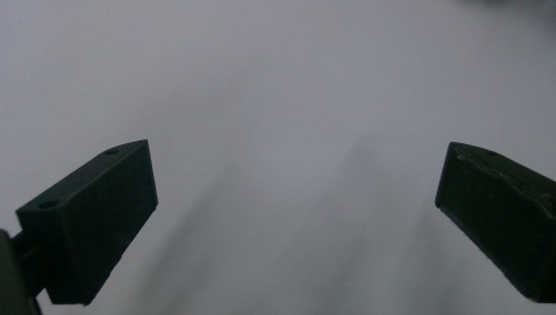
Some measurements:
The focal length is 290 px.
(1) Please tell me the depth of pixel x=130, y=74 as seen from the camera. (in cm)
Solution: Approx. 15.3cm.
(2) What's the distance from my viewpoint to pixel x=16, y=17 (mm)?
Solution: Approx. 168mm.
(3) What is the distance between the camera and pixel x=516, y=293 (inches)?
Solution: Approx. 4.4in.
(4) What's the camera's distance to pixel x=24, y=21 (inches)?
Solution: Approx. 6.6in.
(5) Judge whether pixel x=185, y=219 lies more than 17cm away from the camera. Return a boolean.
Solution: False
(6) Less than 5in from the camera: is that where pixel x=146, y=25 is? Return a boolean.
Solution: False
